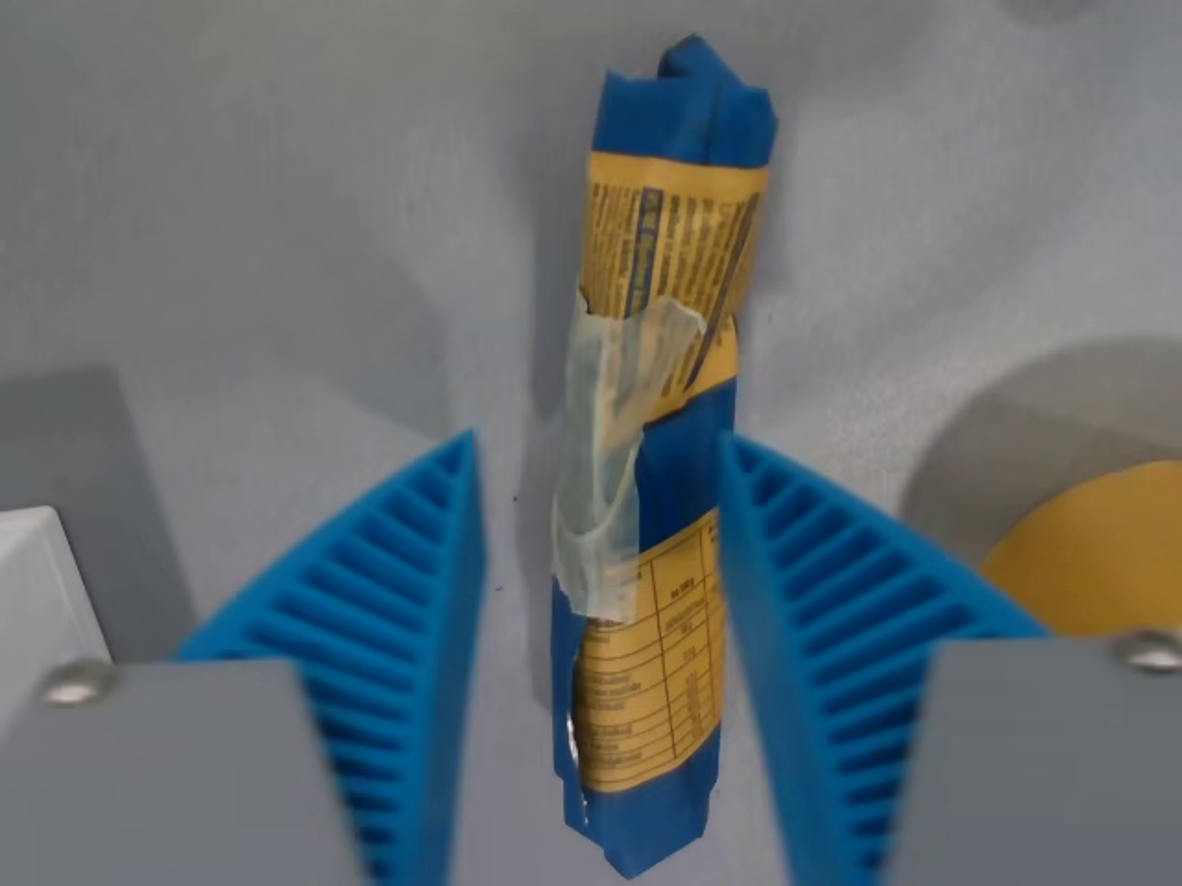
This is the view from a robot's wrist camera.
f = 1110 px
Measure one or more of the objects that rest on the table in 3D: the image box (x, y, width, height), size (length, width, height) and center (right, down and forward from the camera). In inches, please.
- blue and yellow wrapper: [550, 37, 228, 840]; [5.9, 1.3, 1.5]; [0.4, 0.3, 8.2] in

